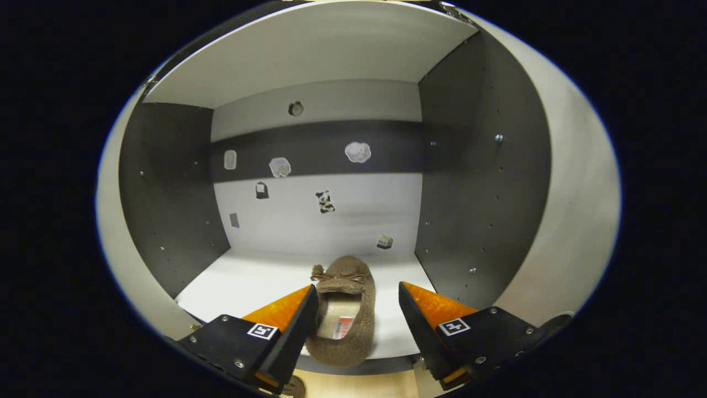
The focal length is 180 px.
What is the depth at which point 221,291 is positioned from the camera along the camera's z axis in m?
0.238

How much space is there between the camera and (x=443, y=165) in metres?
0.243

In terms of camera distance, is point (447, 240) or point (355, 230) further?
point (355, 230)

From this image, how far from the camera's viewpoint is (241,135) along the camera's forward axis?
0.309m

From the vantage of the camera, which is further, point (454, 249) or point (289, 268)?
point (289, 268)

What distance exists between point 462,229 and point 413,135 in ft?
0.747

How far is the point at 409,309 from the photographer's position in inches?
4.17

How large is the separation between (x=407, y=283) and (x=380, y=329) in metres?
0.139

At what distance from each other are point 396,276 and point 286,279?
0.741ft

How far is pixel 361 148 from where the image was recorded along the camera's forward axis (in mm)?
326

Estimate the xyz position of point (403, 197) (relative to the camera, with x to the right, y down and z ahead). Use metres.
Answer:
(0.103, -0.015, 0.359)

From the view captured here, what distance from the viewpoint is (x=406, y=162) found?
33.4 centimetres

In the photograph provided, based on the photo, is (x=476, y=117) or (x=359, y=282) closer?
(x=476, y=117)

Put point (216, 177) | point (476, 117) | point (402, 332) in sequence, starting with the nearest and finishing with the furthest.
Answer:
point (476, 117) → point (402, 332) → point (216, 177)

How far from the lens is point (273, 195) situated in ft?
1.177

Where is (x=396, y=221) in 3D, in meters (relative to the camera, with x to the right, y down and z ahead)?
(0.093, 0.045, 0.378)

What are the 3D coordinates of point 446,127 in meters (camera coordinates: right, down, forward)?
(0.137, -0.128, 0.214)

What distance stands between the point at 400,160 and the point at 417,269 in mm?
263

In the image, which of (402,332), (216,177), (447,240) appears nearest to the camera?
(402,332)

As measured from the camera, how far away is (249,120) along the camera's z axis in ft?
0.982

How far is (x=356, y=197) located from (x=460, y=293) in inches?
10.87

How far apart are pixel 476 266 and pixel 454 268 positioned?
0.060m

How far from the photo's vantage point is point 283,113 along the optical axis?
299mm
